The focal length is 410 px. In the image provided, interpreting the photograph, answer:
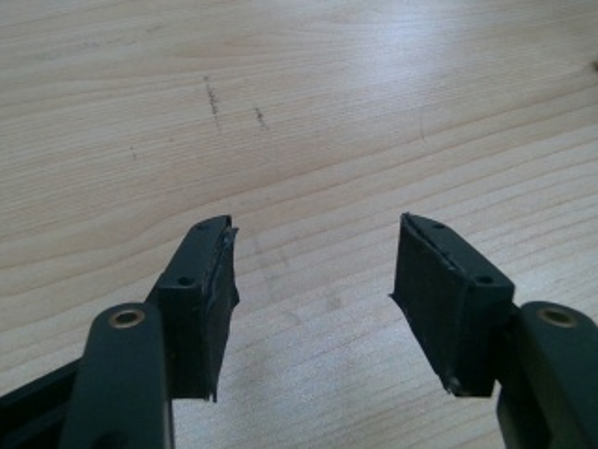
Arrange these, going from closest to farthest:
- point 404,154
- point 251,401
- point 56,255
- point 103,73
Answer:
point 251,401
point 56,255
point 404,154
point 103,73

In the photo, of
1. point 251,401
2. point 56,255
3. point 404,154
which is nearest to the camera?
point 251,401

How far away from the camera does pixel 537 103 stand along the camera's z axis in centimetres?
21.1

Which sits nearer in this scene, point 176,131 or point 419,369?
point 419,369

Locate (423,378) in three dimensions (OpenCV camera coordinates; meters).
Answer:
(0.042, 0.053, 0.141)

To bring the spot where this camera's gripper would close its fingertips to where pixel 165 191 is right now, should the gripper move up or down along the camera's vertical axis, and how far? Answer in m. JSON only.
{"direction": "up", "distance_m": 0.022}

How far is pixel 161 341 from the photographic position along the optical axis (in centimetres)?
6.3

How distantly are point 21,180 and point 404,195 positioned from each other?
0.175 m

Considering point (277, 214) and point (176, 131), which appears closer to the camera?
point (277, 214)

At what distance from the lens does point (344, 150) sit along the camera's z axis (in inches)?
7.61

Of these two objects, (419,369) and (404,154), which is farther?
(404,154)

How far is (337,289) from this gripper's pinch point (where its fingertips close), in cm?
4.8

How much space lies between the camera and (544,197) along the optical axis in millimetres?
181

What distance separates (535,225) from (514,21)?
0.475 ft

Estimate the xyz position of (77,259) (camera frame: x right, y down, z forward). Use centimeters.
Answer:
(-9.1, 1.4, 16.1)

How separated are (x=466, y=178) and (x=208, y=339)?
0.149 meters

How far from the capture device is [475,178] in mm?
186

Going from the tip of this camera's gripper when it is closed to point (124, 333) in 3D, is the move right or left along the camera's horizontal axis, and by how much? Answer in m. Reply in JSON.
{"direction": "left", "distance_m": 0.031}

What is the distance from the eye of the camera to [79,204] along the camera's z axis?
0.175 m

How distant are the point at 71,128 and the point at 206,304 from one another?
0.553 ft

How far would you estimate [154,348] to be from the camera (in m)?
0.061

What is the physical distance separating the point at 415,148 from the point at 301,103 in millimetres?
61

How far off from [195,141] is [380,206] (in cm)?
9.3

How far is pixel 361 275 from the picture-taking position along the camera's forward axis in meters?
0.160

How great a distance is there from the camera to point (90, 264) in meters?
0.160

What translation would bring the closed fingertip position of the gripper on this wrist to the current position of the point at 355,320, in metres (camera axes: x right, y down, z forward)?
(0.018, 0.028, 0.037)

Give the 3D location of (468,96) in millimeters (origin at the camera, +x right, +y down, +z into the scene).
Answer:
(87, -66, 213)
